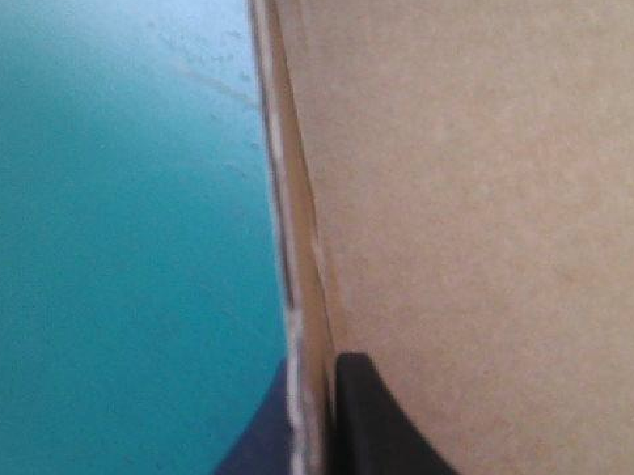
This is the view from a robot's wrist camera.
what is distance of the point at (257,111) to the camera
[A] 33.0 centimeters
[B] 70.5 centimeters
A
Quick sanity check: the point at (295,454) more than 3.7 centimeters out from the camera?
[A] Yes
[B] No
A
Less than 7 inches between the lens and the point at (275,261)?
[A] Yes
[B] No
B
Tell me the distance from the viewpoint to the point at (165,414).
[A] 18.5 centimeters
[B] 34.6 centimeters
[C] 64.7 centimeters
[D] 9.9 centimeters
B
